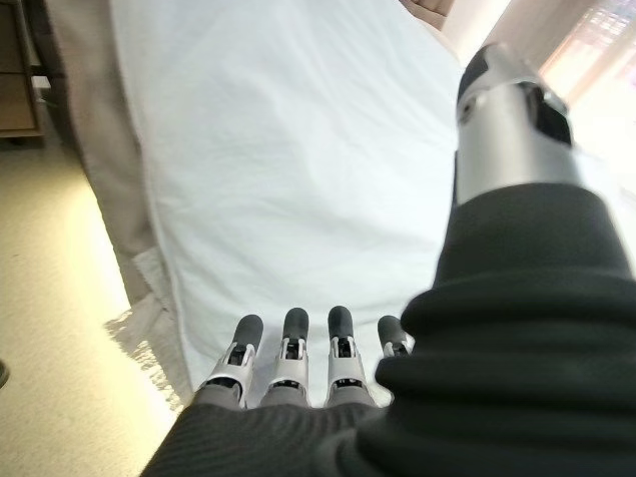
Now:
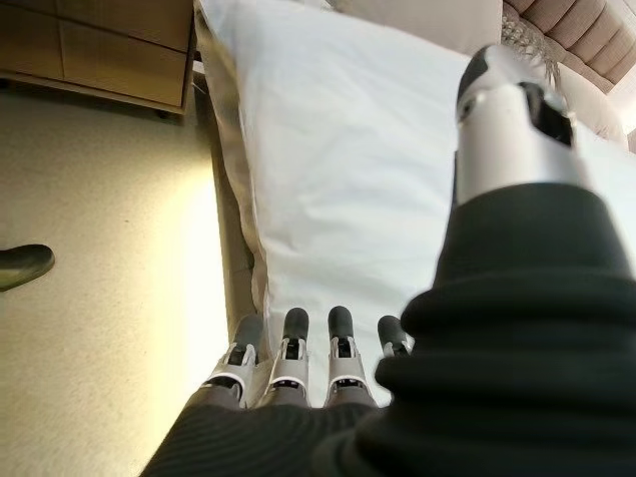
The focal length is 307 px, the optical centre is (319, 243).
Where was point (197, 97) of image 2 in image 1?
[52, 113]
